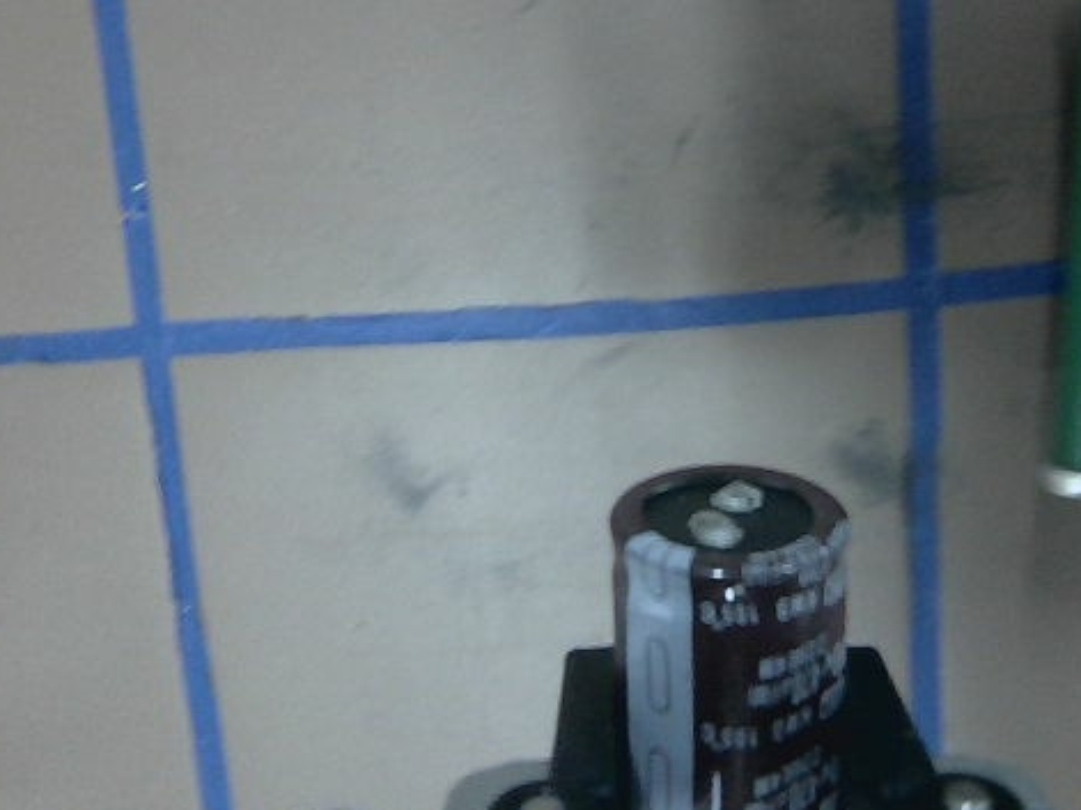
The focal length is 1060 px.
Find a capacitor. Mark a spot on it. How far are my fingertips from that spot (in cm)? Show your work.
Where the fingertips would meet: at (719, 715), depth ≈ 16.0 cm
Capacitor: at (730, 549), depth ≈ 13.2 cm
Ahead = object depth - fingertip depth = 13.2 - 16.0 = -2.8 cm
Right of the fingertips ≈ -0.1 cm
Down from the fingertips ≈ -3.1 cm
Straight-line distance = √(ahead² + right² + down²) = √((-2.8)² + (-0.1)² + (-3.1)²) = 4.2 cm
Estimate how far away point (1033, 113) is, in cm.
31.4
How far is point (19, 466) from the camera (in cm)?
34.6
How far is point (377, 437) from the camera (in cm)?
34.0
